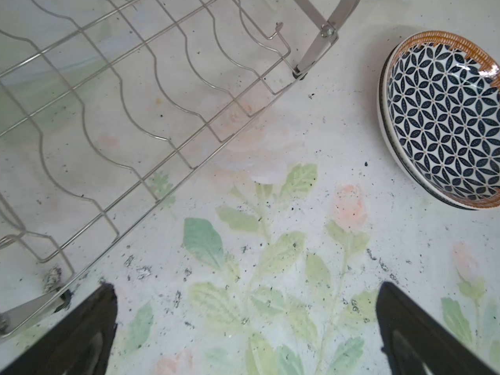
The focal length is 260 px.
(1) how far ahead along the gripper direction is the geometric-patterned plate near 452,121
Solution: 25.8 centimetres
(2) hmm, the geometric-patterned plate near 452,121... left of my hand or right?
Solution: Right
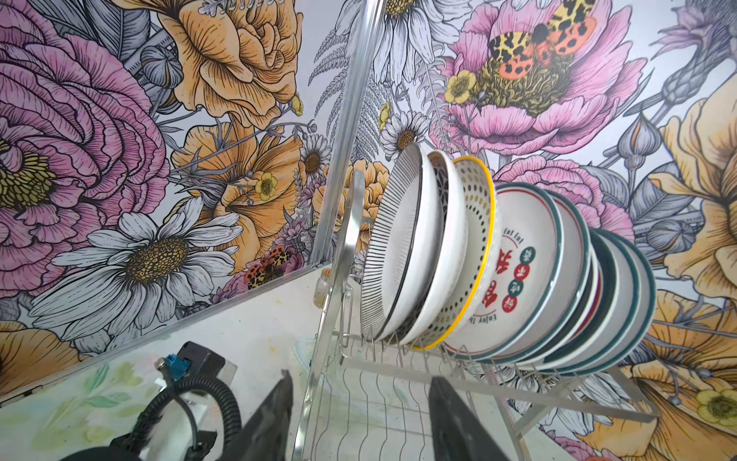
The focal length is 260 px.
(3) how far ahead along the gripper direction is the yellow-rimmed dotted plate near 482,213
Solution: 14.5 centimetres
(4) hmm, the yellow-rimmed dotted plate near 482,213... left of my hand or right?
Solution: Right
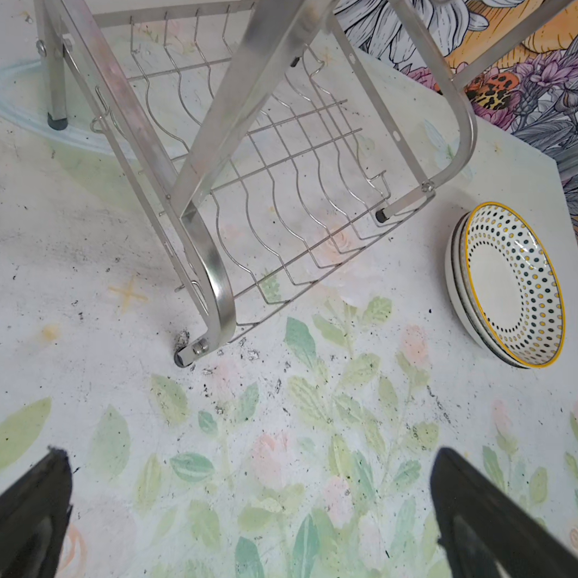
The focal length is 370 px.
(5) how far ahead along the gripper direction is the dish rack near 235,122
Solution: 7.1 centimetres
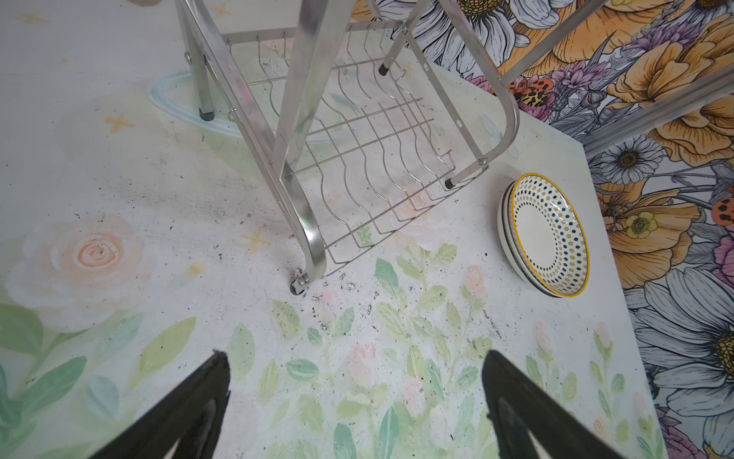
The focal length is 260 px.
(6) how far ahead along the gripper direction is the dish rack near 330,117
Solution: 35.2 centimetres
